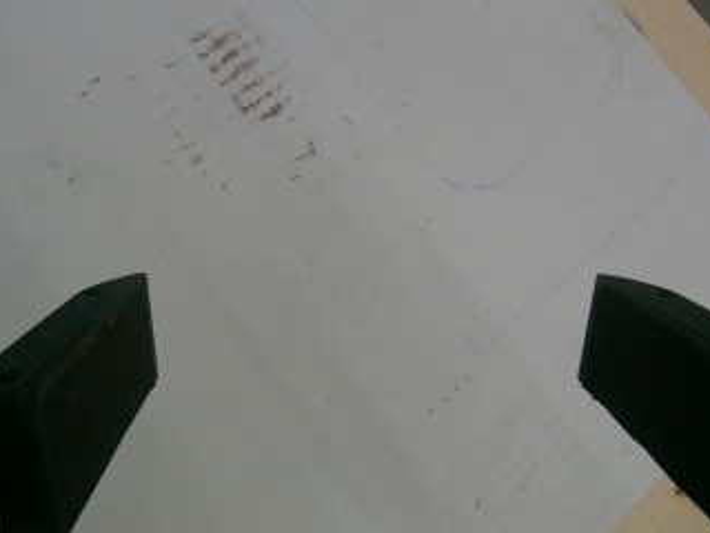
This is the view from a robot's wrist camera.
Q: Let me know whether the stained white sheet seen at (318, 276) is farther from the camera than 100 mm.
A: Yes
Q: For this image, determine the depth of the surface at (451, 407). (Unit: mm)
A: ~276 mm
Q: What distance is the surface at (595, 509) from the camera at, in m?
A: ~0.282 m
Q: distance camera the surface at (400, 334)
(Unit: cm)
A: ~27.8 cm
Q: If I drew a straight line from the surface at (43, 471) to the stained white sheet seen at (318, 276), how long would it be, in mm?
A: ~218 mm
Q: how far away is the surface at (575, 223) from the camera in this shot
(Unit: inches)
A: ~12.6 in
